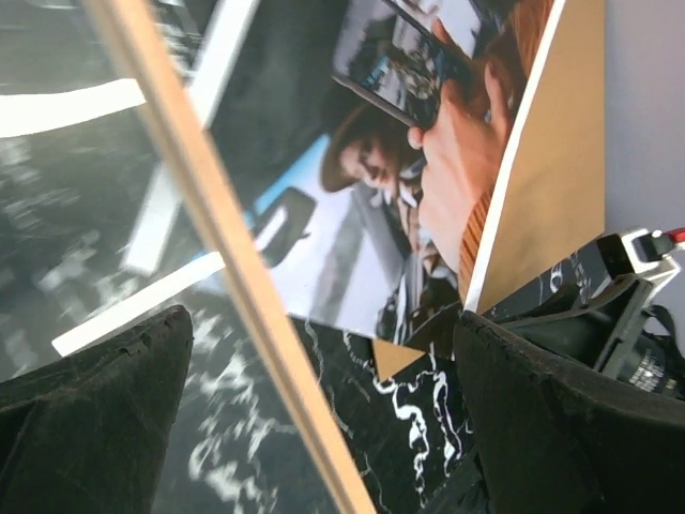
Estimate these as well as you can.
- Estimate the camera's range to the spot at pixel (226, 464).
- I'd say 28.0 cm.
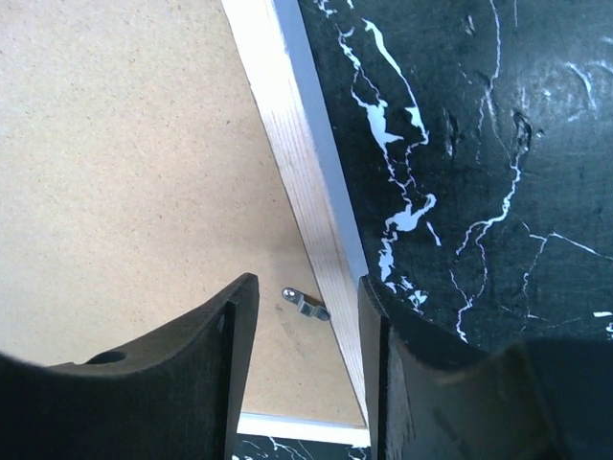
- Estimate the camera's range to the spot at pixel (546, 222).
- I'd say 14.4 cm.
